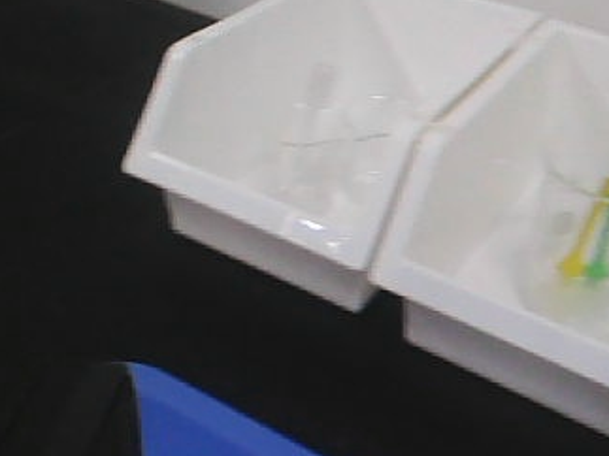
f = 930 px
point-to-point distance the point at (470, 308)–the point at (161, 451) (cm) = 15.5
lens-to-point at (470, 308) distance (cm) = 43.9
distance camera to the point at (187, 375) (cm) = 50.0
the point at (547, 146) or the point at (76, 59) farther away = point at (76, 59)
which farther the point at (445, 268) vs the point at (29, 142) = point at (29, 142)
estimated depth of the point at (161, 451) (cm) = 43.1
